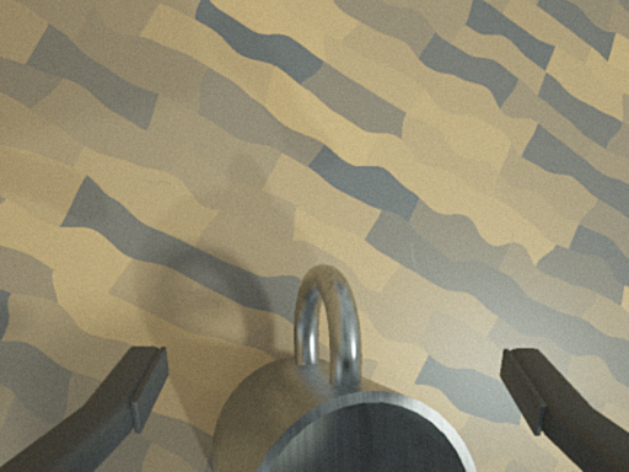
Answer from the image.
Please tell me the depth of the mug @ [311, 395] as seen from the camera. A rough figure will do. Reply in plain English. About 0.14 meters.
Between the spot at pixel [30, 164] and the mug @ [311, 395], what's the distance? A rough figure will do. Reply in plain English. Estimated: 0.14 meters.
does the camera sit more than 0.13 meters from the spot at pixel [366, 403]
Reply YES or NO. YES
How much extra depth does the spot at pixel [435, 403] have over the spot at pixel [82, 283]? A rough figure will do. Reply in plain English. The spot at pixel [435, 403] sits 0.04 meters further back.
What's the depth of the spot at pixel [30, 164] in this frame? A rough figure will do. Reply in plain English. I'd estimate 0.19 meters.
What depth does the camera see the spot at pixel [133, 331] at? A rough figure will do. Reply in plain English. Close to 0.19 meters.
